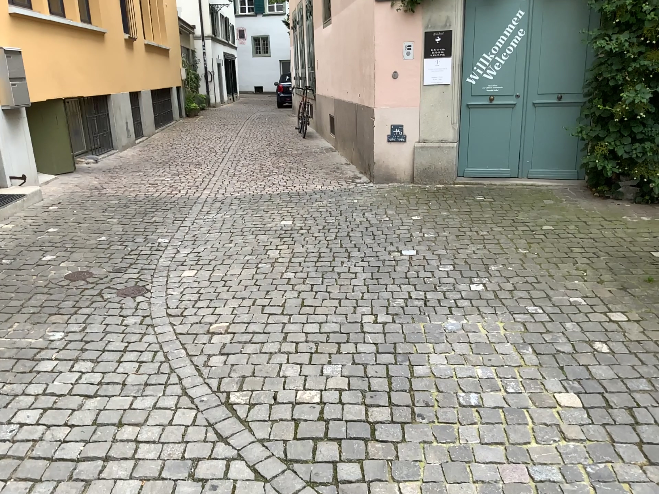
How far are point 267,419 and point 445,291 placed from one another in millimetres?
1673

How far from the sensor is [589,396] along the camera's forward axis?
2484 millimetres

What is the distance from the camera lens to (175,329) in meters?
3.21

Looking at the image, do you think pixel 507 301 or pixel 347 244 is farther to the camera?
pixel 347 244

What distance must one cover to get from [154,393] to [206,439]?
449 mm

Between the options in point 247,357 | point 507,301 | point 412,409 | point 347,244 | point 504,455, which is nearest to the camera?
point 504,455

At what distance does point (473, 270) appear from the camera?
3928 mm

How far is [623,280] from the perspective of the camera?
3646 millimetres

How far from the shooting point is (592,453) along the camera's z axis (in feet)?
7.06

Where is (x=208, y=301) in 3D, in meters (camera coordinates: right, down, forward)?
(-0.75, 0.35, 3.58)

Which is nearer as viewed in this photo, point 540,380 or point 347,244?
point 540,380

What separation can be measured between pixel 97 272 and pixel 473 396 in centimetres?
287

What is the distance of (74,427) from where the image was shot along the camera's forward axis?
7.66 ft

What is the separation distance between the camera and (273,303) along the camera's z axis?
3504 millimetres

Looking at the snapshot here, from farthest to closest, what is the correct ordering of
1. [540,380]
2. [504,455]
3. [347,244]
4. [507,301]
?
[347,244]
[507,301]
[540,380]
[504,455]

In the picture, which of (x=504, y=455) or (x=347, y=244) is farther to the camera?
(x=347, y=244)

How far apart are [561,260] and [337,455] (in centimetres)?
264

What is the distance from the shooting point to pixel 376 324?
3.21 metres

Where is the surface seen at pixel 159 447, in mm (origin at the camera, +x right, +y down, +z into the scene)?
(-666, 813, 2221)

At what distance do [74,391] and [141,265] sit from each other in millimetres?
1760

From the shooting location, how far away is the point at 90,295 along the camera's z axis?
3662 mm

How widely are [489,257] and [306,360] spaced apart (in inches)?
76.3

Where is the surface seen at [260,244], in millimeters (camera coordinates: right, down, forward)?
(-541, -24, 4633)
